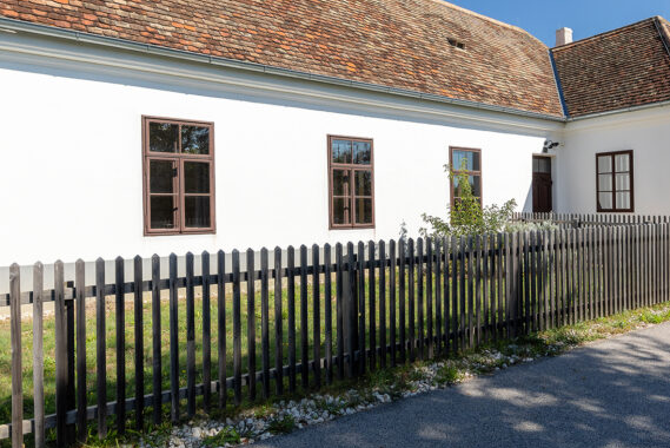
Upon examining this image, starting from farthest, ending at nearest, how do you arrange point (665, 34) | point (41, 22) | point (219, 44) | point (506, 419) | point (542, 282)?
1. point (665, 34)
2. point (219, 44)
3. point (41, 22)
4. point (542, 282)
5. point (506, 419)

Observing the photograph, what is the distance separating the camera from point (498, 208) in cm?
1466

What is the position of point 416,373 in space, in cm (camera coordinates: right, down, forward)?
(84, 147, 548)

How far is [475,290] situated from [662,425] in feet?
8.10

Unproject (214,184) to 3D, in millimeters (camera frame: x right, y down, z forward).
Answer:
(-2164, -776, 10588)

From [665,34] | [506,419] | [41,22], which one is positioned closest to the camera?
[506,419]

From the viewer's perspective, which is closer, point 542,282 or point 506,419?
point 506,419

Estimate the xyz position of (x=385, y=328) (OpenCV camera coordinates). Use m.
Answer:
(0.54, 1.04, 5.56)

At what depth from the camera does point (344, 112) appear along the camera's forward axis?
1210 centimetres

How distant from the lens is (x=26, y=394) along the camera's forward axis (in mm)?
5420

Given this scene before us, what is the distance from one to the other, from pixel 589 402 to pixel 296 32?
1015 cm

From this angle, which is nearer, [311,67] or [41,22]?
[41,22]

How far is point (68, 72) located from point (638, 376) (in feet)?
30.5

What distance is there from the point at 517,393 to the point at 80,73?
27.5 feet

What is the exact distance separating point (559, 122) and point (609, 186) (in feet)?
8.26

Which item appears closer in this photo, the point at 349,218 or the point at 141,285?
the point at 141,285

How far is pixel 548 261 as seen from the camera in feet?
22.2

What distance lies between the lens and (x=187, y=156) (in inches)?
409

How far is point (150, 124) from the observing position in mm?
10093

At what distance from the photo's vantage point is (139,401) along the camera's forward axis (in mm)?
4485

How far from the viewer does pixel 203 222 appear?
10.6m

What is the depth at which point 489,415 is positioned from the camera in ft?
14.5

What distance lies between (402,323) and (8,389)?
3617 mm
